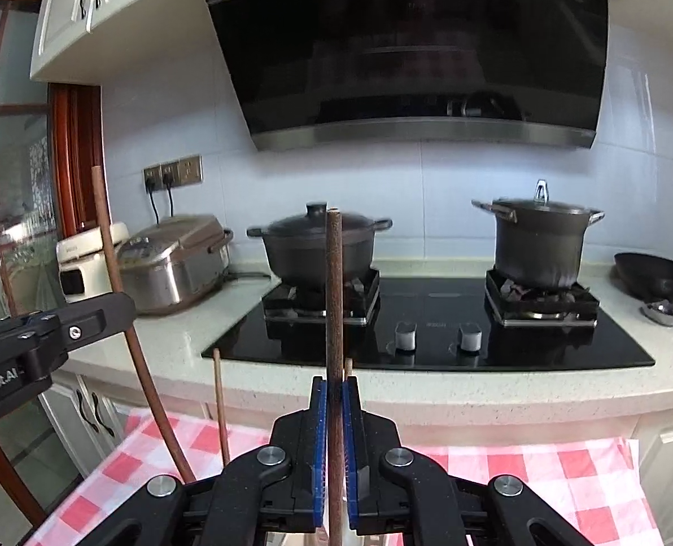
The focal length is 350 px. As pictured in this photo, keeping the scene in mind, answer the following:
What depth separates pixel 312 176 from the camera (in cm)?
97.3

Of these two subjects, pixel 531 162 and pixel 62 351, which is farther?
pixel 531 162

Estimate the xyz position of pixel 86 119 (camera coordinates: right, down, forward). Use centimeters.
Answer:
(-98.6, -63.9, 102.7)

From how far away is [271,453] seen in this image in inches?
2.96

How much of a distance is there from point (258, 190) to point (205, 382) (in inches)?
26.54

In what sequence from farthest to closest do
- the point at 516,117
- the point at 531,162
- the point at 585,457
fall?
the point at 531,162 > the point at 516,117 > the point at 585,457

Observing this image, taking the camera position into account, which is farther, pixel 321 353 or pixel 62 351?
pixel 321 353

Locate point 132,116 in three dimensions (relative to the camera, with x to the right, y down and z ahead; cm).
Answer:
(-74.7, -59.9, 103.9)

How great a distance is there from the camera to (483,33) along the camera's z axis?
57.0 cm

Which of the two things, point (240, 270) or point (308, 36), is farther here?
point (240, 270)

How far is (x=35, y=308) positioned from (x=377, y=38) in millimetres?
1572

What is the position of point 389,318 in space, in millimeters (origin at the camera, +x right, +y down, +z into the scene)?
(102, 87, 659)

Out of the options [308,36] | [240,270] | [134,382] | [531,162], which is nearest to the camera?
[134,382]

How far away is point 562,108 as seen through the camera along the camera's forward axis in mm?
641

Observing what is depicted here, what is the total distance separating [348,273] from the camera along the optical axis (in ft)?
2.207

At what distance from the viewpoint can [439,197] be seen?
0.911 m

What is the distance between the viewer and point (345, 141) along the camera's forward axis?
0.844 m

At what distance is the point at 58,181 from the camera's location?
39.20 inches

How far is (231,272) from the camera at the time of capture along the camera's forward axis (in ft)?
3.464

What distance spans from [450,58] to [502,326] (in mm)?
577

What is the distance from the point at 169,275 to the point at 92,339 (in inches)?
27.21

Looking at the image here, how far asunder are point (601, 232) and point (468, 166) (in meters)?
0.457

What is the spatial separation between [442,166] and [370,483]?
3.033 ft
